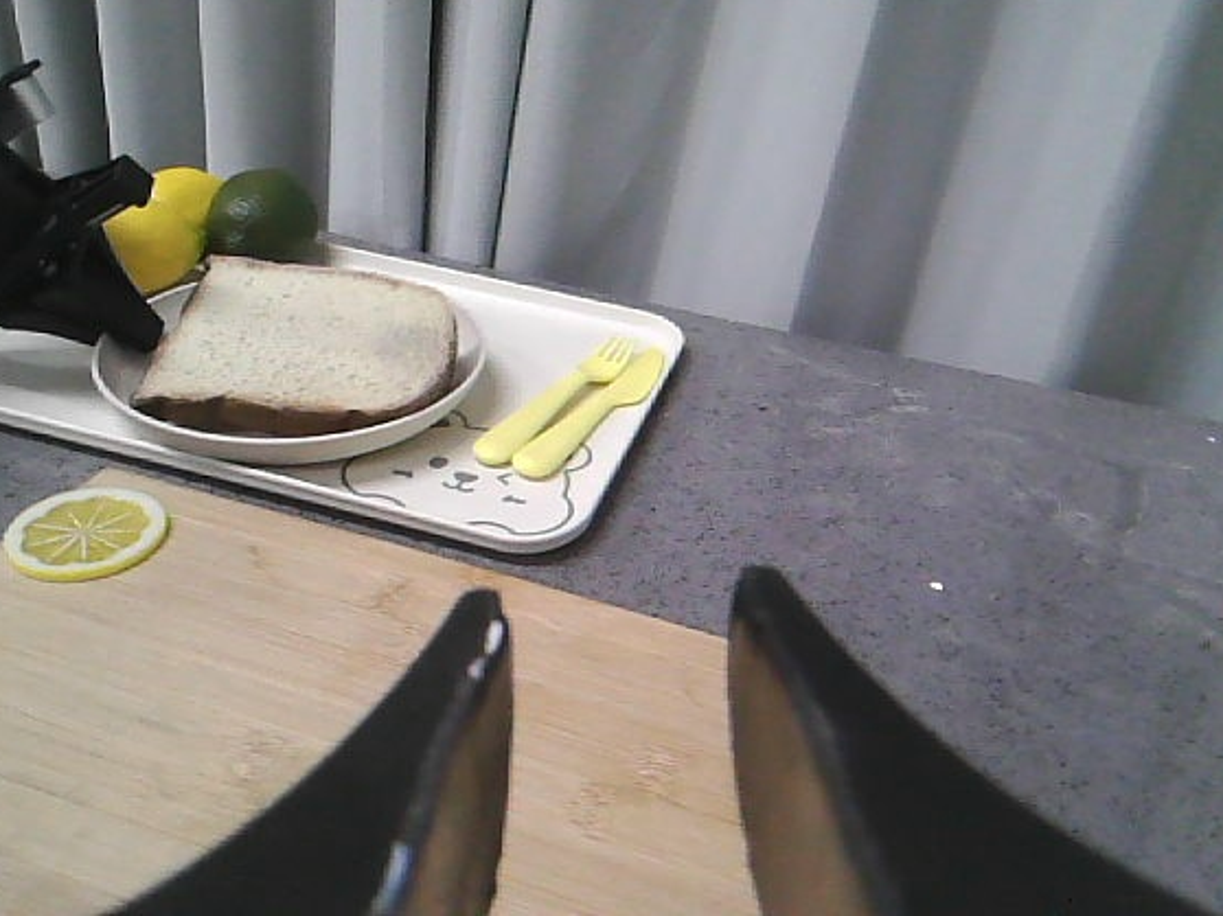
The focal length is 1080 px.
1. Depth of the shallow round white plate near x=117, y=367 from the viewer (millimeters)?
Around 542 mm.
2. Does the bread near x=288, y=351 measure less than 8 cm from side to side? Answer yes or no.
No.
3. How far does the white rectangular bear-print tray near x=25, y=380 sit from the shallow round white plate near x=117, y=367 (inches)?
Around 2.5 in.
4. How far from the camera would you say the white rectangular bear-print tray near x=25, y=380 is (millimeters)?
Around 565 mm.
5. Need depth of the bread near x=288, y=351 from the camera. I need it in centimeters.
Around 53.2 cm.
